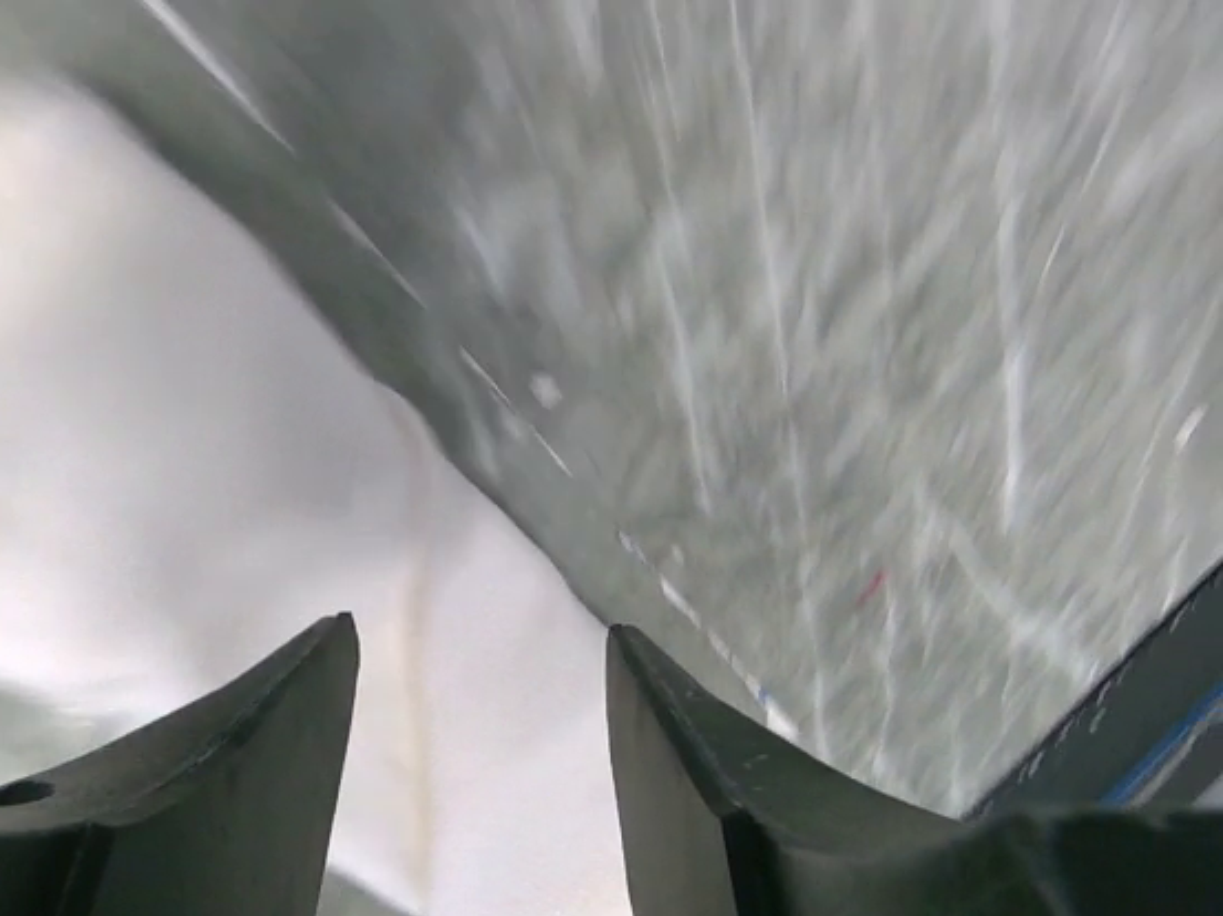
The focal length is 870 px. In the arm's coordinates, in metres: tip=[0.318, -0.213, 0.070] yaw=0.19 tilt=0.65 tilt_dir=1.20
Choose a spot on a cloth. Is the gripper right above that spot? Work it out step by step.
Cloth: at (105, 465)
Spot straight below the gripper: (410, 553)
Error right in the picture ≈ -0.057 m
Error up in the picture ≈ 0.027 m
Picture right, in the arm's axes = (cos(yaw), sin(yaw)) = (cos(0.19), sin(0.19)) = (0.982, 0.189)
Picture up, in the arm's axes = (-sin(yaw), cos(yaw)) = (-0.189, 0.982)
Move = error right * picture right + error up * picture up = -0.057 * (0.982, 0.189) + 0.027 * (-0.189, 0.982) = (-0.061, 0.016) m
Target = tip + move = (0.318, -0.213) + (-0.061, 0.016) = (0.257, -0.197) m
Distance to move = sqrt((-0.061)^2 + 0.016^2) = 0.063 m
Lined up (within 0.02 m)? 0.063 >= 0.02, so no
